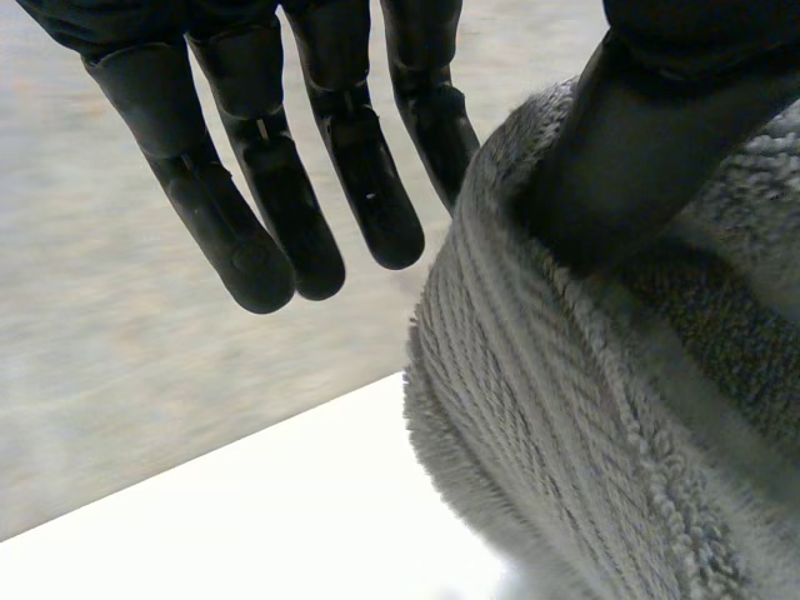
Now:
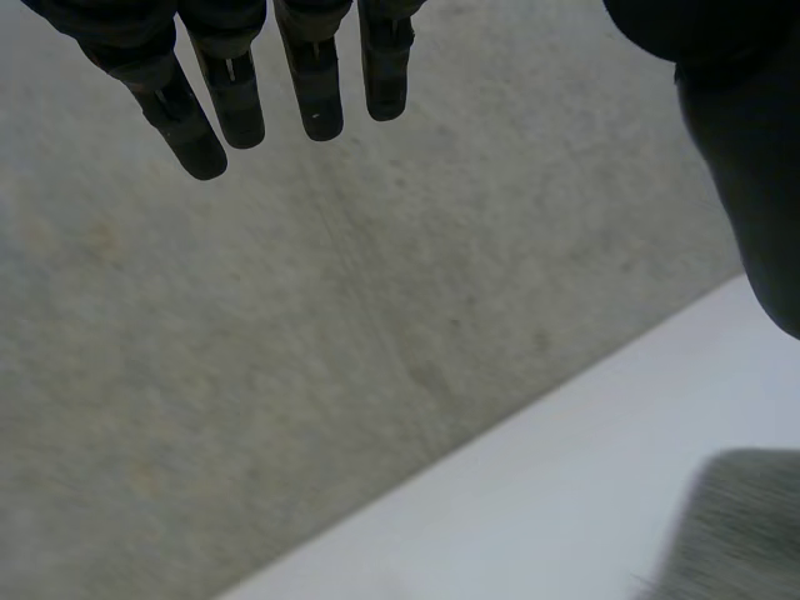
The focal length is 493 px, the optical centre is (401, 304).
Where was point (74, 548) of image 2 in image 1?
out of view
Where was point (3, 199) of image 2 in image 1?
out of view
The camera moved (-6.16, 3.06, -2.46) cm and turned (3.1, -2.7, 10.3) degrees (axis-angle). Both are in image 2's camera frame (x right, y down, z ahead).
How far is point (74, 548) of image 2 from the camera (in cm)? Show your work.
Match in image 1: out of view, so can't triangulate
Depth ≈ 53.3 cm
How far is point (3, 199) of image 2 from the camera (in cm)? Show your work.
Match in image 1: out of view, so can't triangulate
Depth ≈ 52.8 cm
